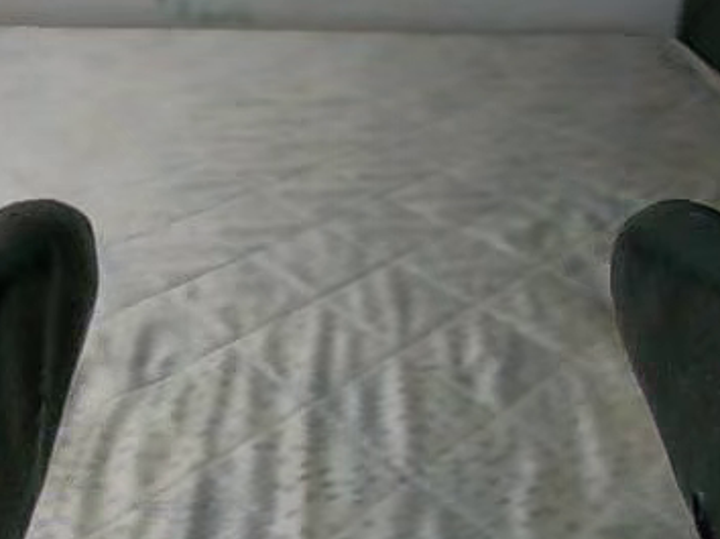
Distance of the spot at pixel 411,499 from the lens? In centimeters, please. 55.7 cm
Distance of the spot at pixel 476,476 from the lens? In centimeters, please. 57.6 cm
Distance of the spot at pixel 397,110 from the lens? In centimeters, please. 105.6 cm
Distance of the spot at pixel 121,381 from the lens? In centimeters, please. 63.2 cm
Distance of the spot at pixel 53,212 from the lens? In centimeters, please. 9.3 cm
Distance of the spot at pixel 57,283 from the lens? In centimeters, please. 8.9 cm
